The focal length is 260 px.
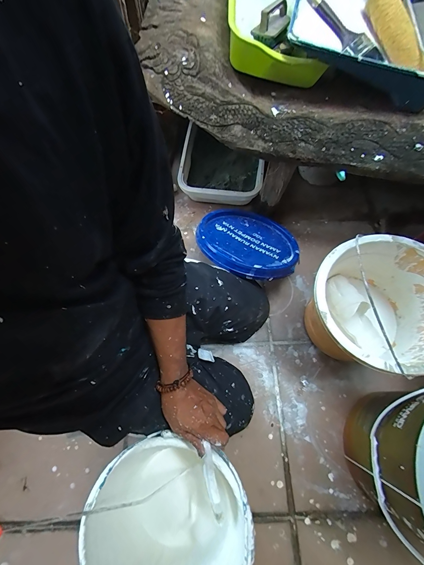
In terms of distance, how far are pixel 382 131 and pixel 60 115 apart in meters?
0.70

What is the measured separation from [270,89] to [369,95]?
0.23 metres

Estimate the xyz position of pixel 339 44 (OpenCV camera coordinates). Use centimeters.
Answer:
(27.7, -51.4, 56.7)

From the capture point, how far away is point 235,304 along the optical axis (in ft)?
1.98

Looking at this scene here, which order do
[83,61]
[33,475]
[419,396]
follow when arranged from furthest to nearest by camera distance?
[33,475]
[419,396]
[83,61]

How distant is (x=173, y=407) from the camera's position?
453 mm

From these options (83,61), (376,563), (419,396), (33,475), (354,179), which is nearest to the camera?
(83,61)

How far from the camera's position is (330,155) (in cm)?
62.1

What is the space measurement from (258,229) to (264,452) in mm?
621

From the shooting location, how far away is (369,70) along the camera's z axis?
53.7 cm

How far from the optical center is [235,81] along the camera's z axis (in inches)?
23.90

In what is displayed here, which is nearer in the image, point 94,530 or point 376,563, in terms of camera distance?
point 94,530

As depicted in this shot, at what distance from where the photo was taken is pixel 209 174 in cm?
93.7

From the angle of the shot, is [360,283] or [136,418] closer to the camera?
[136,418]

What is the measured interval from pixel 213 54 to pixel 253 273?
50.8 cm

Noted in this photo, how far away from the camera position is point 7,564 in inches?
23.44

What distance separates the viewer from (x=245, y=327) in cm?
66.1

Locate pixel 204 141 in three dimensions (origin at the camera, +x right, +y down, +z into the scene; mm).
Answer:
(-24, -487, 906)

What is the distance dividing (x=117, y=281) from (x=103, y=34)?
0.25 m

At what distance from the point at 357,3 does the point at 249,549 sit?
1200 millimetres

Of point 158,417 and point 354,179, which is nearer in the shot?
point 158,417

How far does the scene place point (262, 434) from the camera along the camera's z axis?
0.68 metres

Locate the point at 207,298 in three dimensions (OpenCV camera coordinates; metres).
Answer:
(-0.010, 0.034, 0.547)
